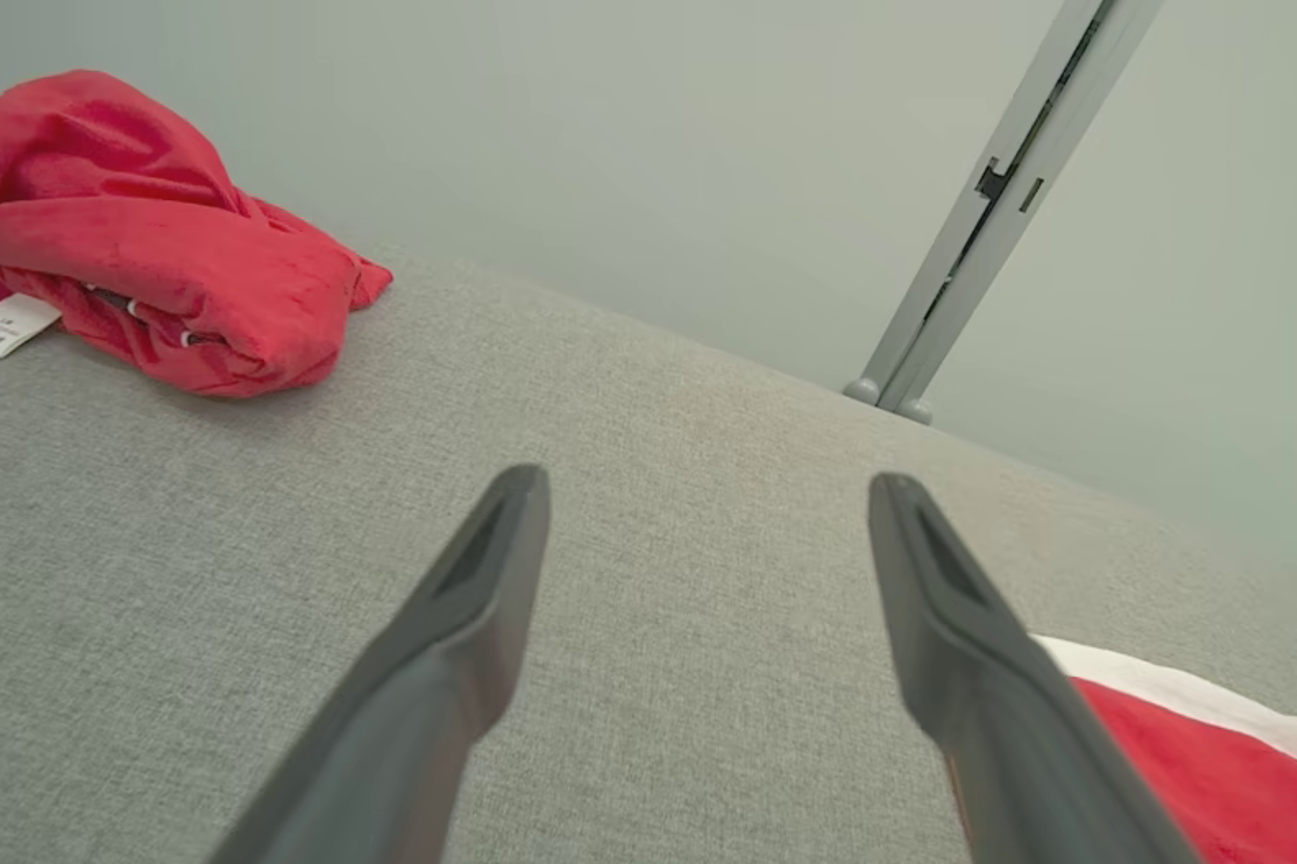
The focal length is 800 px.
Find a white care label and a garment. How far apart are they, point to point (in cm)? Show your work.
White care label: at (17, 317), depth ~ 30.1 cm
Garment: at (74, 197), depth ~ 29.0 cm
Gap across the image ~ 5.3 cm
Depth gap = 30.1 - 29.0 = 1.1 cm
Straight-line distance = sqrt(gap across the image**2 + depth gap**2) = sqrt(5.3**2 + 1.1**2) = 5.4 cm
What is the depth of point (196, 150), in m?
0.315
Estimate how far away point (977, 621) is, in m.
0.079
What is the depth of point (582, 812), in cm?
22.8
